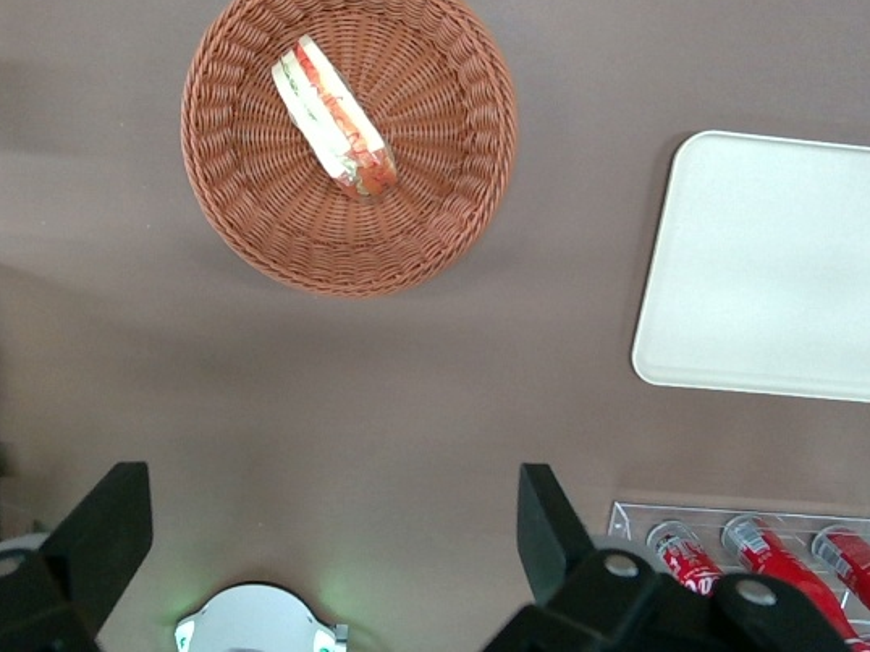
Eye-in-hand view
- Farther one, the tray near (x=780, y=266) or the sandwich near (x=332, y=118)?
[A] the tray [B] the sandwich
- A
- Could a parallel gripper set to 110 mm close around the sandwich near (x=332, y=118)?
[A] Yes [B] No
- A
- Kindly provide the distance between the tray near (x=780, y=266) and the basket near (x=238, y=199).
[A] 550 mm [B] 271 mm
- A
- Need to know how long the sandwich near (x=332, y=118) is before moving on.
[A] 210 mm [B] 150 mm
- B
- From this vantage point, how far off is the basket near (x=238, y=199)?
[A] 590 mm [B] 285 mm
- A
